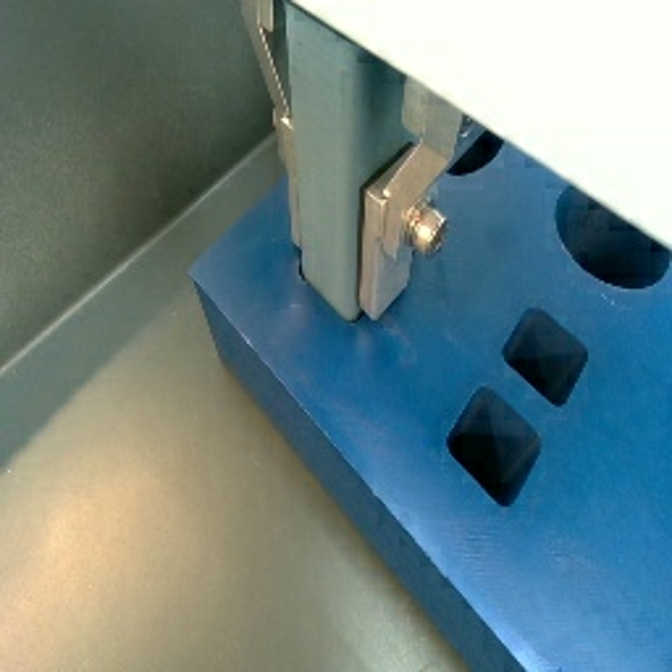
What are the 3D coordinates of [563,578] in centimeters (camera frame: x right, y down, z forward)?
(6.2, 4.8, 10.7)

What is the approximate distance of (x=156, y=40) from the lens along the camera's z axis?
19.5cm

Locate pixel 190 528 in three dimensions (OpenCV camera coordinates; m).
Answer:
(-0.055, 0.058, 0.164)

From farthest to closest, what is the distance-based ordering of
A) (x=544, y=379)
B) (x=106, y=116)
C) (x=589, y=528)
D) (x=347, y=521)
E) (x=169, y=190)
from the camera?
1. (x=169, y=190)
2. (x=106, y=116)
3. (x=347, y=521)
4. (x=544, y=379)
5. (x=589, y=528)

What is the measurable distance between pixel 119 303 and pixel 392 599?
165mm

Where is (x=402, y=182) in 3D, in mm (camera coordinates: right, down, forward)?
(20, -30, 107)

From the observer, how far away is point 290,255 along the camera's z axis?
0.156 meters

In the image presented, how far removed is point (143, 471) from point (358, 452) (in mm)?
101

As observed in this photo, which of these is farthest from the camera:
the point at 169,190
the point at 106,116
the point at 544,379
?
the point at 169,190

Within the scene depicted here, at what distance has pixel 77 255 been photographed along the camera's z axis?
0.655 ft

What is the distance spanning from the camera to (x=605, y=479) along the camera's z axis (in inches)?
4.68

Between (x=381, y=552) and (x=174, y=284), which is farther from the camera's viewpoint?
(x=174, y=284)

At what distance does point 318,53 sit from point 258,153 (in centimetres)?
16.7

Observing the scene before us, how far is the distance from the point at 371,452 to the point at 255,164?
0.555 ft

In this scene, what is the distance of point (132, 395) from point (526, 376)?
0.543 feet

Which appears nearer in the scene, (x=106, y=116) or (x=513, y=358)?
(x=513, y=358)

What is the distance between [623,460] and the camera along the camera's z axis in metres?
0.121

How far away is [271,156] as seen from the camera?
0.817 ft

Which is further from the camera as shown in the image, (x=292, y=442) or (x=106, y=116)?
(x=106, y=116)

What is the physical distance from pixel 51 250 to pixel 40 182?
24 millimetres

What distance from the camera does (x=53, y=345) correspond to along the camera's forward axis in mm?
197

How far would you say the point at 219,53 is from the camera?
0.218 m

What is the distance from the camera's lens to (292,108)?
0.109 metres
